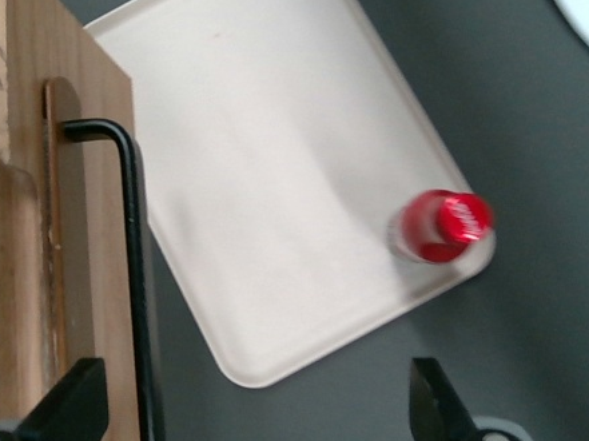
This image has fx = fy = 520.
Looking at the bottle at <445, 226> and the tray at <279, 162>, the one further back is the tray.
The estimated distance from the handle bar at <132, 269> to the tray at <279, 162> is 30.9cm.
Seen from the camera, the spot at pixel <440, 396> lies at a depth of 11.8cm.
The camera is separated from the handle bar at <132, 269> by 18.3cm.
